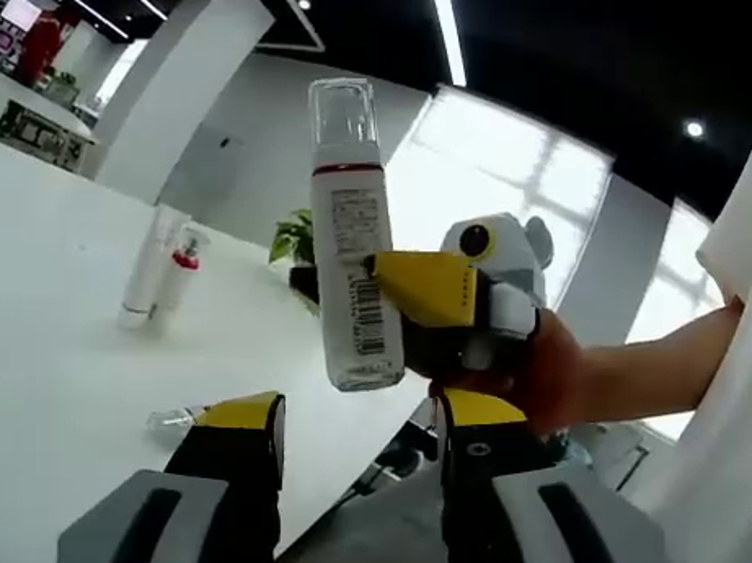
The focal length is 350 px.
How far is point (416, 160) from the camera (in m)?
2.685
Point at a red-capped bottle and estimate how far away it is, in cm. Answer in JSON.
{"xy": [180, 276], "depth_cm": 43.8}
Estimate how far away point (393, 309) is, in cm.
11.3
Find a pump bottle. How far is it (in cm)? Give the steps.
Pixel: (349, 257)
Opposite edges: (313, 238), (391, 230)
Span in pixels = sqrt((391 - 313)^2 + (238 - 230)^2) = 78 px
Real span: about 2.7 cm
Distance from the camera = focal length * real span / span in pixels = 350 * 2.7 / 78 = 12.1 cm
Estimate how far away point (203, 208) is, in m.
3.111
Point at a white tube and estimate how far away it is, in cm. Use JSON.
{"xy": [150, 261], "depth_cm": 39.0}
